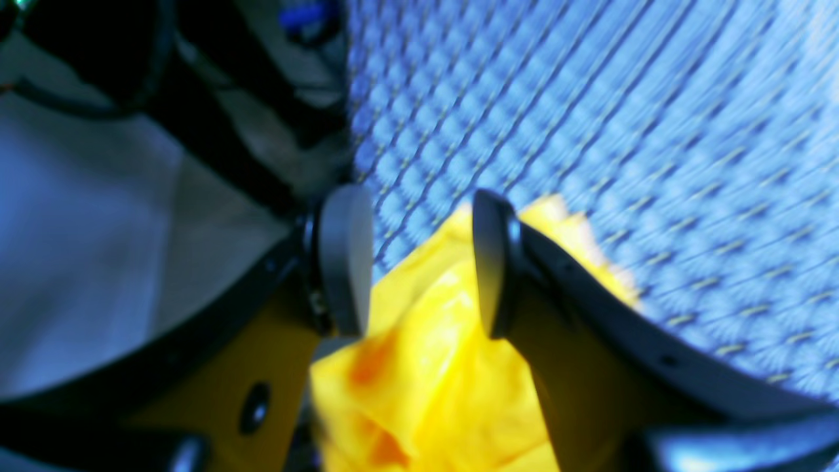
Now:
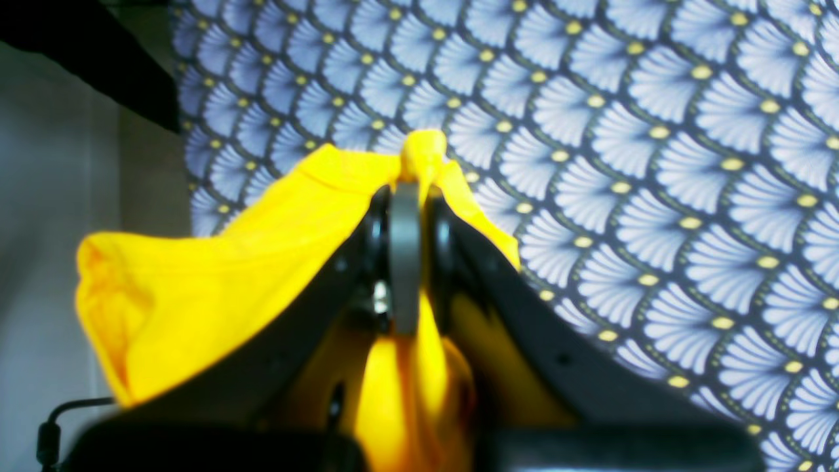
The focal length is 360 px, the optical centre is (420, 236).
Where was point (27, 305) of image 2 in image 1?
[61, 344]
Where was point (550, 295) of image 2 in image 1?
[639, 292]
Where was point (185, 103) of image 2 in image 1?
[359, 161]
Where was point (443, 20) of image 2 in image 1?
[550, 119]
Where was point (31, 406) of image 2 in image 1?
hidden
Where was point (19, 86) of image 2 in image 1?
[95, 144]
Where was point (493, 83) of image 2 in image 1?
[588, 158]
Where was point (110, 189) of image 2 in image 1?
[155, 238]
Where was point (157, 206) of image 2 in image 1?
[198, 257]
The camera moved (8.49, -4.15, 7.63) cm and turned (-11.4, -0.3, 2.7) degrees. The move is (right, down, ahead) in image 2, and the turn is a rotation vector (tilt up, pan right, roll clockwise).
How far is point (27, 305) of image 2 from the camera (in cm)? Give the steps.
In image 1: (61, 344)
Lens distortion: too large to triangulate
Estimated depth ≈ 96.5 cm
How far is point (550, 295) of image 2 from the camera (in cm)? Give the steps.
In image 1: (639, 292)
Lens distortion: small
With the camera's turn undone = (639, 292) rotated by (11.4, 0.3, -2.7) degrees = (640, 210)
Disparity in x = 640 - 550 = 90 px
Pixels from centre = 640 - 420 = 220 px
Depth = (focal length · move right - pixels from centre · move ahead) / disparity = (360 · 8.49 - 220 · 7.63) / 90 = (3056.4 - 1678.6) / 90 = 1377.8 / 90 = 15.3 cm
